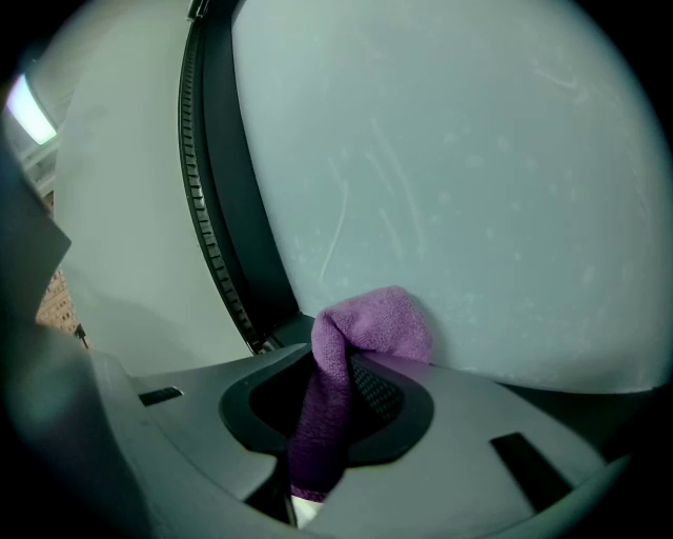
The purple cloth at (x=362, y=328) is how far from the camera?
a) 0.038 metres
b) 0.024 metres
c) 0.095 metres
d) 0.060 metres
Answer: c
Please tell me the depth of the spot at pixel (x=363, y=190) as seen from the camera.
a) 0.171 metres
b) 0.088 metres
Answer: b
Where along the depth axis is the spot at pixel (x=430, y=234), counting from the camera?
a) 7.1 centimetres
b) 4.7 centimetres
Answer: a
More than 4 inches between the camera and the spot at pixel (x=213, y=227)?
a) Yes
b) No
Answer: a
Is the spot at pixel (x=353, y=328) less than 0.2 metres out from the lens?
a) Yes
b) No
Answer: a
